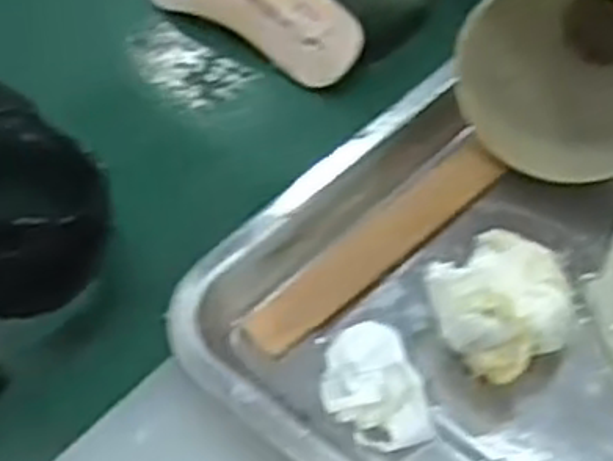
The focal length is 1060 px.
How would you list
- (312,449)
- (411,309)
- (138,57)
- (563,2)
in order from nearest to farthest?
(312,449), (411,309), (563,2), (138,57)

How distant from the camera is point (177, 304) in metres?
0.41

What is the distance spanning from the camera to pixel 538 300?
391mm

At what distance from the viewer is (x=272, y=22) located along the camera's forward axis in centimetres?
60.6

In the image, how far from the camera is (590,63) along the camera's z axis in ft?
1.63

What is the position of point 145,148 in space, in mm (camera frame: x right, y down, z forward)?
(-91, -47, 594)

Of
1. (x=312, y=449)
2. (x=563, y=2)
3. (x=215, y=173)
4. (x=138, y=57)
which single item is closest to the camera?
(x=312, y=449)

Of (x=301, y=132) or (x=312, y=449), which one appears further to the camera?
(x=301, y=132)

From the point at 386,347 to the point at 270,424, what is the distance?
0.05 m

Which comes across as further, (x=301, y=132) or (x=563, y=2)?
(x=301, y=132)

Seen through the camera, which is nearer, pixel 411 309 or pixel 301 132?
pixel 411 309

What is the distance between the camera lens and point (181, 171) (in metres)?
0.58

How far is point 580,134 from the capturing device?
477 millimetres

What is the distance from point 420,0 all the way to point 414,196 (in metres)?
0.20

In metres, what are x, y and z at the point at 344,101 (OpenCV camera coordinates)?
(0.021, -0.072, 0.590)

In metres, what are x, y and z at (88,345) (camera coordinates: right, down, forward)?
(-0.103, 0.054, 0.494)

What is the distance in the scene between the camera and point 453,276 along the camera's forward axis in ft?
1.33

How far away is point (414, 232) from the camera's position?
459mm

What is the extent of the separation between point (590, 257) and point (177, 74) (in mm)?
283

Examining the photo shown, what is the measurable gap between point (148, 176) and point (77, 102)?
3.26 inches

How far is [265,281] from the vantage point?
0.43 meters

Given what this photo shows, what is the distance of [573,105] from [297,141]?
0.16 m
